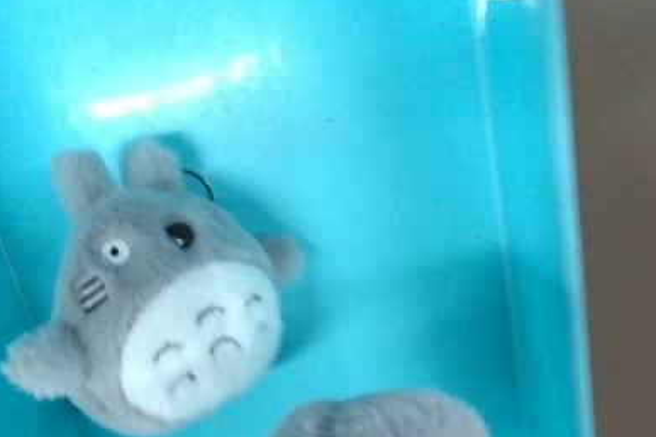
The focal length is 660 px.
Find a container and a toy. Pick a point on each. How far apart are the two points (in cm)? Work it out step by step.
Container: at (348, 60), depth ≈ 25.7 cm
Toy: at (163, 327), depth ≈ 22.6 cm
Offset in the image plane ≈ 12.1 cm
Depth offset = 25.7 - 22.6 = 3.1 cm
Total distance = √(offset in the image plane² + depth offset²) = √(12.1² + 3.1²) = 12.5 cm
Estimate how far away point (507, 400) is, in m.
0.31
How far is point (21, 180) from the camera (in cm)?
27.5
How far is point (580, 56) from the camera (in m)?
0.26
